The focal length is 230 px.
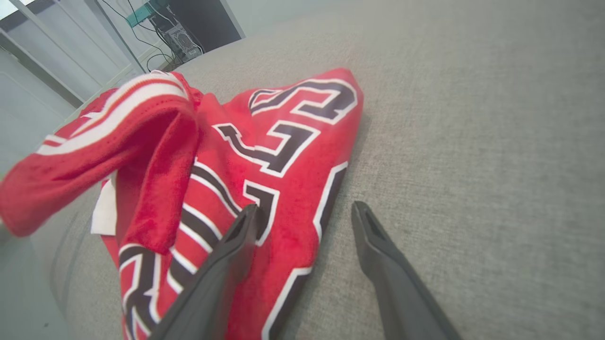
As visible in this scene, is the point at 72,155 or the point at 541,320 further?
the point at 72,155

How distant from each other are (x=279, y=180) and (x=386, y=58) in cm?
12.1

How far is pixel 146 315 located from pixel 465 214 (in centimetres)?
12.0

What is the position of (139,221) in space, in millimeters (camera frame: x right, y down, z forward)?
(-72, 14, 102)

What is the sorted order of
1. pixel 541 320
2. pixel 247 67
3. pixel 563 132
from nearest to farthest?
1. pixel 541 320
2. pixel 563 132
3. pixel 247 67

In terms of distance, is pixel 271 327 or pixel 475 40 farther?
pixel 475 40

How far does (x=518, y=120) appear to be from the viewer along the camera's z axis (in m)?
0.092

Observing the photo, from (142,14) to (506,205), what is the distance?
1492 millimetres

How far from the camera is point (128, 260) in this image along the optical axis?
0.092 metres

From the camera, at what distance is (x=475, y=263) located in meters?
0.075

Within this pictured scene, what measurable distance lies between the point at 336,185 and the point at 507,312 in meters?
0.071

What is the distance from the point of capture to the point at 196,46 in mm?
1362

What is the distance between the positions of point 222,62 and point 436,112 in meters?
0.340

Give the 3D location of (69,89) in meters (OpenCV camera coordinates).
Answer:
(-1.894, -0.819, 1.810)

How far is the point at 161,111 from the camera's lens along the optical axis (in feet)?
0.334

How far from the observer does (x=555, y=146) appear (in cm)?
8.1

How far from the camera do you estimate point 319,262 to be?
0.100 metres

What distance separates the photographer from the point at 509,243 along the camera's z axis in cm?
7.3

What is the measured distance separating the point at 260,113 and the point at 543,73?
5.29 inches

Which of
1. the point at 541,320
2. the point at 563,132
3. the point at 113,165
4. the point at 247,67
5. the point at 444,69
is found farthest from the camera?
the point at 247,67

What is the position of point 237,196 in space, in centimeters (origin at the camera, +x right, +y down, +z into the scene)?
(-3.2, 0.3, 11.3)

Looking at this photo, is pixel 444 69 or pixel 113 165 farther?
pixel 444 69

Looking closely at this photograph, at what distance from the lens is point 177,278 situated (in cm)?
8.9
